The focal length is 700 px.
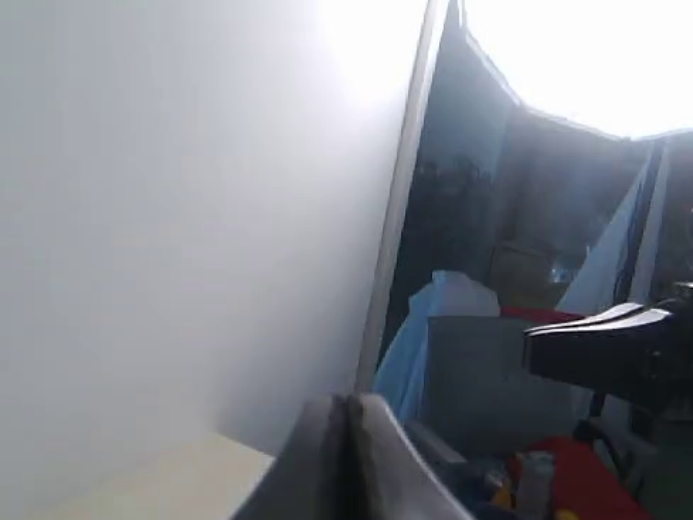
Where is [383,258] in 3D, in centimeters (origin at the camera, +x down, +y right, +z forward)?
(-0.3, 8.3, 157.2)

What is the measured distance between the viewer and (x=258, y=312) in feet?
3.99

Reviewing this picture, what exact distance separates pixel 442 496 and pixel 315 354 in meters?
1.38

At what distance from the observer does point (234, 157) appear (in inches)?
41.47

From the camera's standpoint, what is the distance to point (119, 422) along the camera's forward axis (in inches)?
38.75

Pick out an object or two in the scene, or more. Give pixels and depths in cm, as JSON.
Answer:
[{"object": "white wall panel", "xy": [143, 207], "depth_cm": 91.7}]

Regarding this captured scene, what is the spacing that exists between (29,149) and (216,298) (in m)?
0.42

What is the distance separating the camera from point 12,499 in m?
0.85

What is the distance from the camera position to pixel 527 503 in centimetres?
161.6

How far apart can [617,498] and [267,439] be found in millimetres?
909

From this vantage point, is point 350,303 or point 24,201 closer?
point 24,201

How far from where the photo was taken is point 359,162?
1.40 m

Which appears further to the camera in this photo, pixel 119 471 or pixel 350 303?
pixel 350 303

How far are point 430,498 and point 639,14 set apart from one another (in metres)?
1.43

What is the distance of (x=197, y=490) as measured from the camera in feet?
3.31

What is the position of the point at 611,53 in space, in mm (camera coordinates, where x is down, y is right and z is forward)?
(-416, 532, 1419)

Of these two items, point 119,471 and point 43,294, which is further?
point 119,471

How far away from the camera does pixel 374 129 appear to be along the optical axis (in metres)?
1.42
